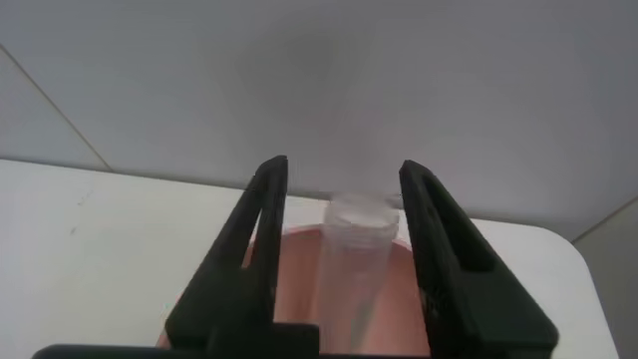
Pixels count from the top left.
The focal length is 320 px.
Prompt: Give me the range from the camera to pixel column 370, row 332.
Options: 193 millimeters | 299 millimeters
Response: 193 millimeters

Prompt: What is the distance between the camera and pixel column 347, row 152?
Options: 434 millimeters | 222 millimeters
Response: 222 millimeters

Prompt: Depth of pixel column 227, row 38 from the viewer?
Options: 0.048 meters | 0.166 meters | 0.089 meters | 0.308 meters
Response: 0.166 meters

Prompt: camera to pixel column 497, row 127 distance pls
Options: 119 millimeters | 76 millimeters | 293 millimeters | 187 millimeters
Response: 187 millimeters

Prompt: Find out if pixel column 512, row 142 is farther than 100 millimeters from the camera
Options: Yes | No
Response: Yes

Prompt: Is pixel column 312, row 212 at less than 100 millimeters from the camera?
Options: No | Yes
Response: No

